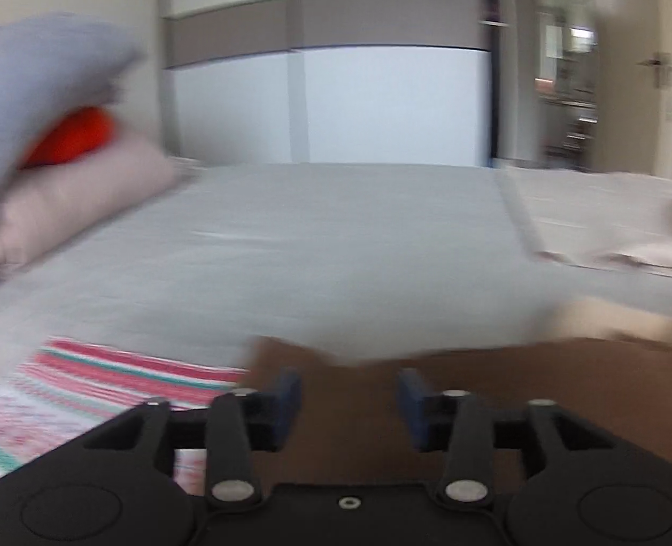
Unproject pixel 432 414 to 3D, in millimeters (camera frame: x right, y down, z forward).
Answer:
(26, 39, 102)

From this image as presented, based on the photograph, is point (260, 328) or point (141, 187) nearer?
point (260, 328)

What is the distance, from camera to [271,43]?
165.9 cm

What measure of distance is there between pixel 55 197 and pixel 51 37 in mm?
347

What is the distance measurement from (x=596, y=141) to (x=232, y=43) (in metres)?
2.208

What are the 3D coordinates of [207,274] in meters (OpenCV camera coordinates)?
(-0.165, 0.002, 0.492)

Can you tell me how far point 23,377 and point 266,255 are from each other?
1.147 ft

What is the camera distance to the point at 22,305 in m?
0.427

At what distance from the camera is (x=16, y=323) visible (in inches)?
15.07

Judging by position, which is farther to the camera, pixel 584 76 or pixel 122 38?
pixel 584 76

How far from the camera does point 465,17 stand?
1.457 metres

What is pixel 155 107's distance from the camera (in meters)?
1.804

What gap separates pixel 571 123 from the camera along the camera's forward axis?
3.386m

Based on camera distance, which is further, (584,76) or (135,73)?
(584,76)

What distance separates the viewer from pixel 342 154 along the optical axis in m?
1.826

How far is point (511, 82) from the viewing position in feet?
5.145

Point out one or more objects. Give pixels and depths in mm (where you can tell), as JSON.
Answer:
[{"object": "pink-striped blanket", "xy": [90, 392], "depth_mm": 280}, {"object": "grey bed sheet", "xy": [330, 253], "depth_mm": 534}, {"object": "brown garment", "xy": [597, 403]}, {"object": "wardrobe", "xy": [384, 82], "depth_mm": 1648}]

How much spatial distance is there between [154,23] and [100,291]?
1900 millimetres
